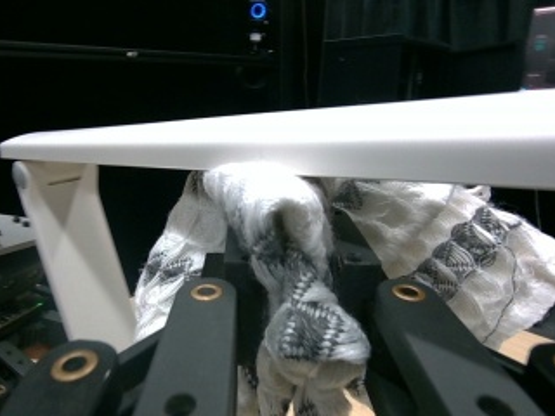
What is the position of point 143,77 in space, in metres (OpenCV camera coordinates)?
(-0.452, -0.440, 1.233)

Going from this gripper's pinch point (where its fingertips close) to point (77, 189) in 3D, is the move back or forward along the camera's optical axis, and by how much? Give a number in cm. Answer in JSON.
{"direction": "forward", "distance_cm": 8.3}

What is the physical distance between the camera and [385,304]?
0.232 ft

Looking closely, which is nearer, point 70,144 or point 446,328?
point 446,328

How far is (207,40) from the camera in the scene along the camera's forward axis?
1.40m

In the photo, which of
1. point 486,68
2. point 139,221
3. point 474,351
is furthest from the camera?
point 486,68

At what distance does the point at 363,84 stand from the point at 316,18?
0.36m

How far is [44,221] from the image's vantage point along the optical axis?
0.18 metres

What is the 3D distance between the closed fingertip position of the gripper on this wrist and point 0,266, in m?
0.19

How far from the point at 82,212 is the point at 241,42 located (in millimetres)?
1505

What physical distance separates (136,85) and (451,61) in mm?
1700

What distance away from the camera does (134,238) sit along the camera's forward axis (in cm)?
132.2

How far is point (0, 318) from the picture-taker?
211 millimetres

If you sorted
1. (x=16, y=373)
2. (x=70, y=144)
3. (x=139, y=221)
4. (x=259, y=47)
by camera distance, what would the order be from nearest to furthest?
(x=70, y=144), (x=16, y=373), (x=139, y=221), (x=259, y=47)

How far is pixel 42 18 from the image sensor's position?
96.2cm

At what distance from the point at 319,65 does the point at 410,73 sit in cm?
61.8

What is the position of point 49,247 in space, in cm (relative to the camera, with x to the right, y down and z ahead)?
(-11.7, 2.0, 18.5)

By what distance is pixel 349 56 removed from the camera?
1.75 meters

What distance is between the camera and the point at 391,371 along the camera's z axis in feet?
0.23

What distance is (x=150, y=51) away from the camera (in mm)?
1204

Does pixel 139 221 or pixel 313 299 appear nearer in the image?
pixel 313 299

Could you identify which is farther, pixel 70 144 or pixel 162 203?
pixel 162 203

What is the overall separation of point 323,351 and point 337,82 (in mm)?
1851

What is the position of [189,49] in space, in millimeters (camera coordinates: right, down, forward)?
(-319, -576, 1345)

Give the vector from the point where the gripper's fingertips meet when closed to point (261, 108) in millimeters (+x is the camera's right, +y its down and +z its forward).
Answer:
(-78, -453, 1576)

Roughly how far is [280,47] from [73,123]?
0.90 m

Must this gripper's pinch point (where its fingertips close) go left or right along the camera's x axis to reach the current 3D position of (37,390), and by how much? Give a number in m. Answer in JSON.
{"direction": "left", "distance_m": 0.035}
